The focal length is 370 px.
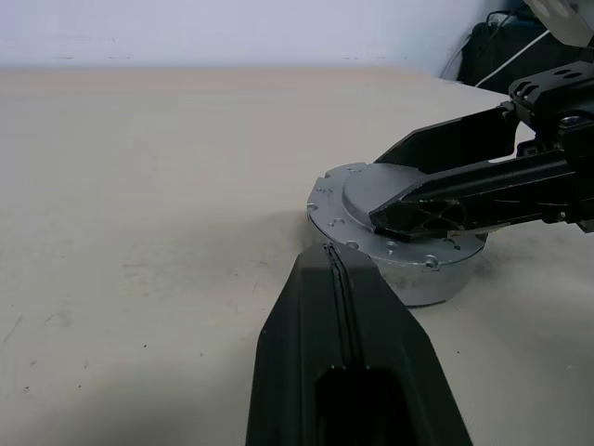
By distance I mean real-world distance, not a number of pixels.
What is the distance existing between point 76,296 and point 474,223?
6.58 inches

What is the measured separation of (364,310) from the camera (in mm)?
66

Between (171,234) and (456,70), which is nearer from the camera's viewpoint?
(171,234)

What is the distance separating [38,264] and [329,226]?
0.455 feet

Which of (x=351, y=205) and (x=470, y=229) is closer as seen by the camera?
(x=470, y=229)

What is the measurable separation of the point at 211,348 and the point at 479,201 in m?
0.114

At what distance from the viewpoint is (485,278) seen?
0.650 ft

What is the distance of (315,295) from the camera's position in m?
0.069

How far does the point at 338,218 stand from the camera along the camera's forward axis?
0.572 ft

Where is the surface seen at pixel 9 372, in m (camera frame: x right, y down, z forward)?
(-0.099, 0.051, 0.124)

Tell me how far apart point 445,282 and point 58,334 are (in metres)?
0.160

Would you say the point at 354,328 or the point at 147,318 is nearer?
the point at 354,328

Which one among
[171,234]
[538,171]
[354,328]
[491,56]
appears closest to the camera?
[354,328]

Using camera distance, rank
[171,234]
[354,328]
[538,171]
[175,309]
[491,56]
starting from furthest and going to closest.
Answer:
[491,56], [171,234], [175,309], [538,171], [354,328]

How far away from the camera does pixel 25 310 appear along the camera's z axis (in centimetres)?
14.8

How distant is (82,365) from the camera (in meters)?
0.130

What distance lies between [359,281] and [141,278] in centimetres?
13.3

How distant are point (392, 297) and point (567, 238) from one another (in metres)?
0.240

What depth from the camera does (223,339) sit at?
0.486 ft

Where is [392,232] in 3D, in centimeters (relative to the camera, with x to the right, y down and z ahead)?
(4.1, 0.3, 15.9)

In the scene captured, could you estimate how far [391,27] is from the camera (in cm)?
77.5

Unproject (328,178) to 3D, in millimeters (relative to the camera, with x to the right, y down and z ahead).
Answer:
(17, -26, 204)

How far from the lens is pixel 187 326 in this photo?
0.152 meters
